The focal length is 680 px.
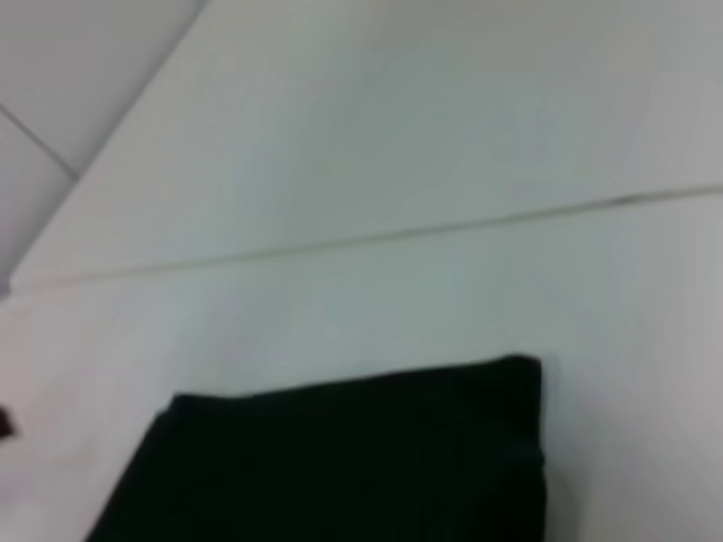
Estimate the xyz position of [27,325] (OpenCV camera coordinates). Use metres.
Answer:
(-0.334, 0.052, 0.677)

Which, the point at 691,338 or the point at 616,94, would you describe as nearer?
the point at 691,338

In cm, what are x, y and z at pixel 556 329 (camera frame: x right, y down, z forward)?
(9.1, 2.7, 33.2)

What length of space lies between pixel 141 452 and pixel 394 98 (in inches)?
12.94

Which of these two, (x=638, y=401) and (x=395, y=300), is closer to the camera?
(x=638, y=401)

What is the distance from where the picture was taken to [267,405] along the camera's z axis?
40.4 cm

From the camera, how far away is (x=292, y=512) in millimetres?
340

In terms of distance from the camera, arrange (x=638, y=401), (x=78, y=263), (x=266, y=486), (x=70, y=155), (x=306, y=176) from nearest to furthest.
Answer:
(x=638, y=401), (x=266, y=486), (x=306, y=176), (x=78, y=263), (x=70, y=155)

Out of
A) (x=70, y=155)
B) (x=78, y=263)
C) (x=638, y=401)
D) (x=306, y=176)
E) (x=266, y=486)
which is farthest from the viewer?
(x=70, y=155)

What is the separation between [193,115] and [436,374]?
55.1 cm

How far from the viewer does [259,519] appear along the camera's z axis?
348 millimetres

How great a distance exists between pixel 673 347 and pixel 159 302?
402mm

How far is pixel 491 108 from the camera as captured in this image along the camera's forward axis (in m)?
0.477

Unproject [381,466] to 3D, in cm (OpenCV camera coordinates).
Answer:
(0.6, 9.3, 32.8)

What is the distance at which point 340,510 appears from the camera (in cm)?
32.5

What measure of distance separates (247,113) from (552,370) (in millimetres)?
492

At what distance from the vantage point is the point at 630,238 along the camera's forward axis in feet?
1.123

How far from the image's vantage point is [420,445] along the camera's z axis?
32.3 cm

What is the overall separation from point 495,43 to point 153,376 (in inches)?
14.12

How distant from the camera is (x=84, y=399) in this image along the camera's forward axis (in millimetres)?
531

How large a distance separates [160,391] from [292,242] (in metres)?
0.140

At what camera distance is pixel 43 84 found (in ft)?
2.793

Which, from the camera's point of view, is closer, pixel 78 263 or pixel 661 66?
pixel 661 66
